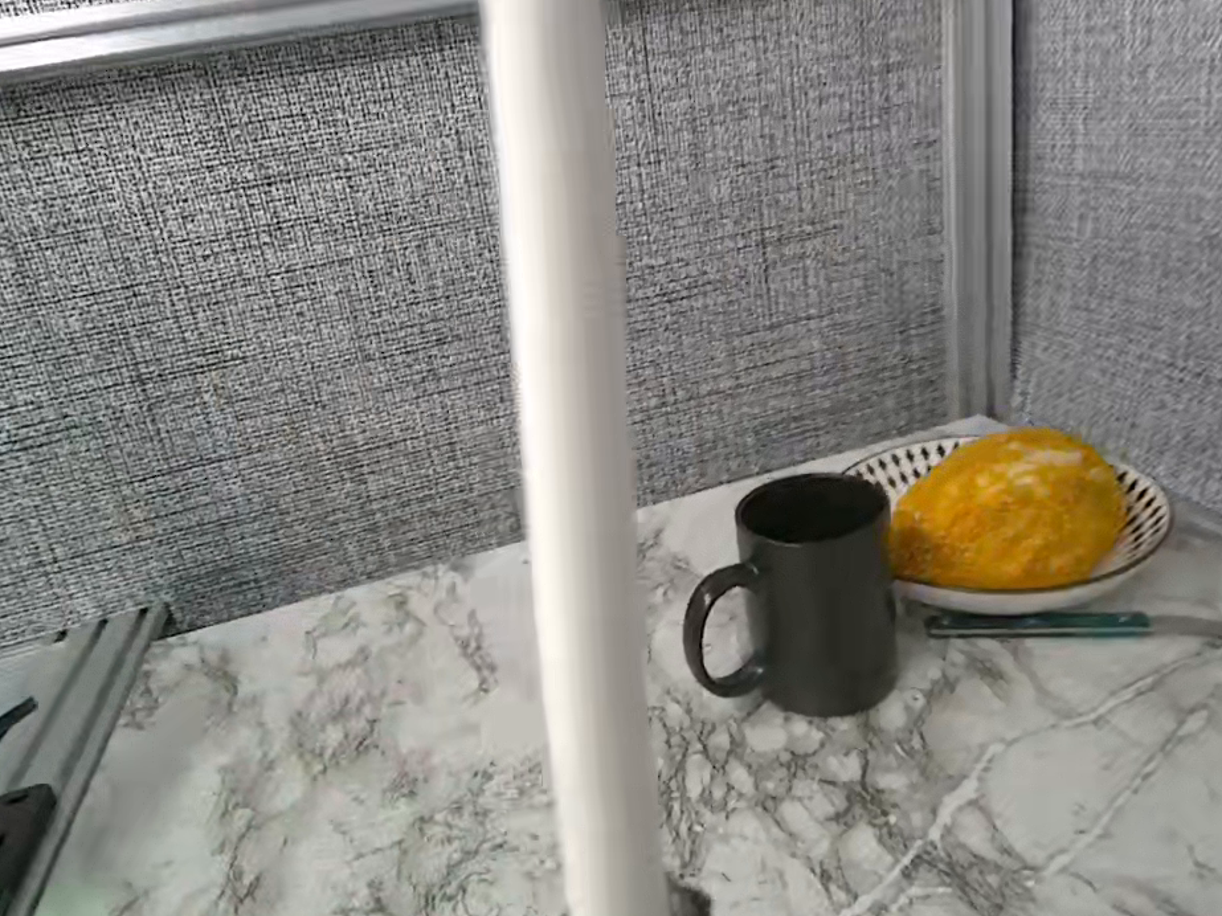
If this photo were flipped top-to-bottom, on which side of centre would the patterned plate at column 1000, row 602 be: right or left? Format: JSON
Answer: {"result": "right"}
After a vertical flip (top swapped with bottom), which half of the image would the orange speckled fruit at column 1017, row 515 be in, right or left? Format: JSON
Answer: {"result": "right"}
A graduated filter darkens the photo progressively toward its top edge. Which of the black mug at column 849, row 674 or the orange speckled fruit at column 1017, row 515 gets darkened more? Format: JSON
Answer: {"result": "the orange speckled fruit"}
